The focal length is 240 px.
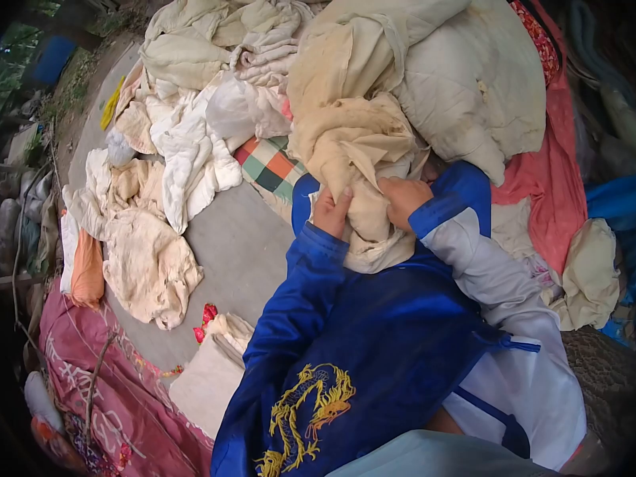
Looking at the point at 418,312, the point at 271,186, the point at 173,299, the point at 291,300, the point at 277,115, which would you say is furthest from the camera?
the point at 173,299

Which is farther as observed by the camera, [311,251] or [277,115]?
[277,115]

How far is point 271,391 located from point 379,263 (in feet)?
1.083

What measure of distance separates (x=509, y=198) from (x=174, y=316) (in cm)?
194.1

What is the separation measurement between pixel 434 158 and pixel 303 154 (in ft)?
1.834

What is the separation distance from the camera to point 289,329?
423 mm

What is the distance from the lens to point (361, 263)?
0.493 m

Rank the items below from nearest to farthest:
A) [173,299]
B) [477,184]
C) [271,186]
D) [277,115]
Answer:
1. [477,184]
2. [277,115]
3. [271,186]
4. [173,299]

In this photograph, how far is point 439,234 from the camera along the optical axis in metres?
0.357

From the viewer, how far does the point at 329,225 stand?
44.4cm

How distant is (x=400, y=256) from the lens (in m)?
0.520

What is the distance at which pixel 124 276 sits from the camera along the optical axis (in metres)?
1.302

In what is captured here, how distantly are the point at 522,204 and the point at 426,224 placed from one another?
0.829 meters

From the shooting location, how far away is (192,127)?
3.162ft

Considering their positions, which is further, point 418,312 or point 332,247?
point 332,247

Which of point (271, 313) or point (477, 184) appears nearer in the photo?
point (271, 313)

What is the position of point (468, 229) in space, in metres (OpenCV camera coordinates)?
(0.243, -0.013, 0.342)

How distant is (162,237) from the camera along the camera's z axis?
3.911 ft

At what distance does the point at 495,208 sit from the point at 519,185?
0.496 feet

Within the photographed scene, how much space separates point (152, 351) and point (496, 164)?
2.413 m

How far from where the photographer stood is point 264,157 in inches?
43.25

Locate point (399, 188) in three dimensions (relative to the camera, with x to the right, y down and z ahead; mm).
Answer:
(138, -84, 391)

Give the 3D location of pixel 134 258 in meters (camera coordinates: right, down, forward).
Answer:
(-1.234, 0.153, 1.296)
